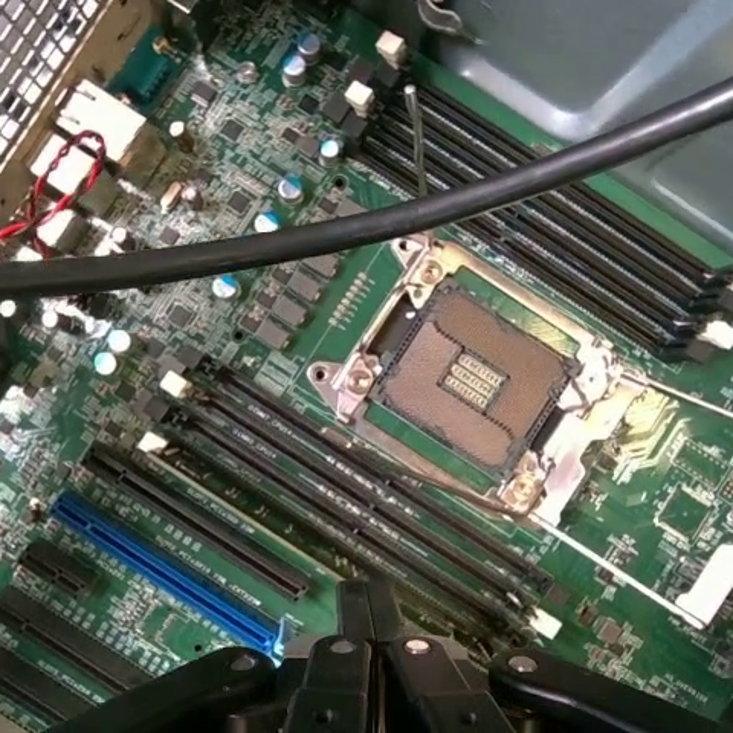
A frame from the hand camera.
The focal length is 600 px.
> Would the processor chip @ (x=468, y=377) go between two walls 10 cm apart?
A. Yes
B. No
A
